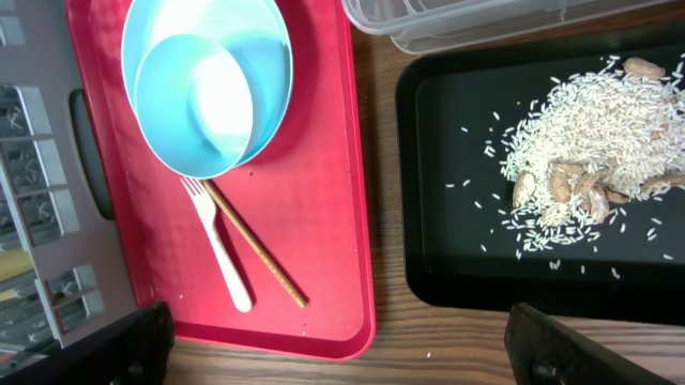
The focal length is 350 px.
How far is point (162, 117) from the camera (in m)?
0.320
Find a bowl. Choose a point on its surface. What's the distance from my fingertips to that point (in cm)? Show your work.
Where the fingertips would meet: at (338, 319), depth ~ 9.5 cm
Bowl: at (191, 89), depth ~ 33.4 cm
Ahead = object depth - fingertip depth = 33.4 - 9.5 = 23.9 cm
Right of the fingertips ~ -14.3 cm
Down from the fingertips ~ -13.4 cm
Distance = sqrt(ahead**2 + right**2 + down**2) = sqrt(23.9**2 + (-14.3)**2 + (-13.4)**2) = 30.9 cm
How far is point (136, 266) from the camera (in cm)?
41.6
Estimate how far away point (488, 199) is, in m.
0.276
